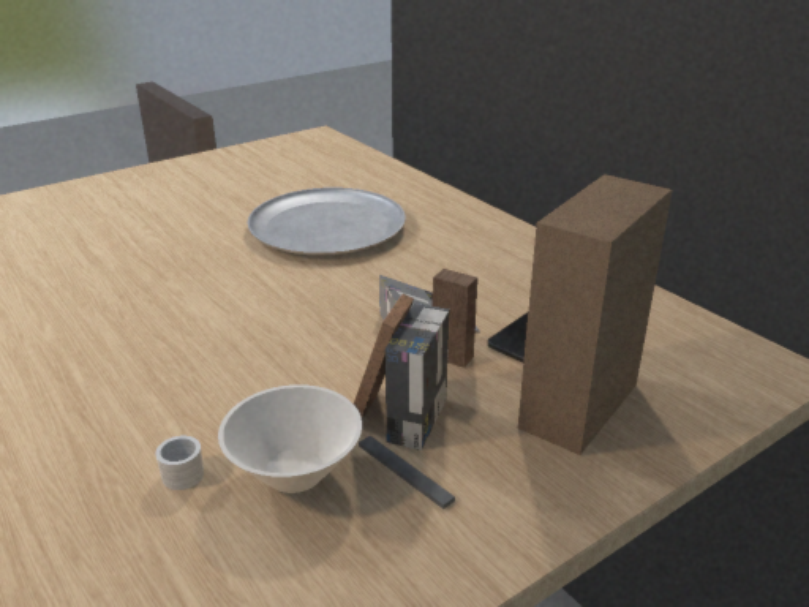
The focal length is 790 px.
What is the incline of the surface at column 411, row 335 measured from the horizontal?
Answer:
0 deg
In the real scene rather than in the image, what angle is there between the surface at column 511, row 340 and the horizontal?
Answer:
1 deg
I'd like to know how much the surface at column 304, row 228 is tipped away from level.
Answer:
0 deg
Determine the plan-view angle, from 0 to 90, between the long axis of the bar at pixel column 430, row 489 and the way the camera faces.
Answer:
43 deg
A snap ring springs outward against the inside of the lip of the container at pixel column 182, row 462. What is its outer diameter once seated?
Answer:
0.032 metres
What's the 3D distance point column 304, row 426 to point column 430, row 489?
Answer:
0.141 metres
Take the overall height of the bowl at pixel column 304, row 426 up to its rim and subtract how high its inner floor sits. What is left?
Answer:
0.049 metres
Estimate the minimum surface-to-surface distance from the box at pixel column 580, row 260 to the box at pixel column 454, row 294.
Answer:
0.101 metres
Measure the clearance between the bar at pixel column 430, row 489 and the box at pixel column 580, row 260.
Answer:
0.121 metres
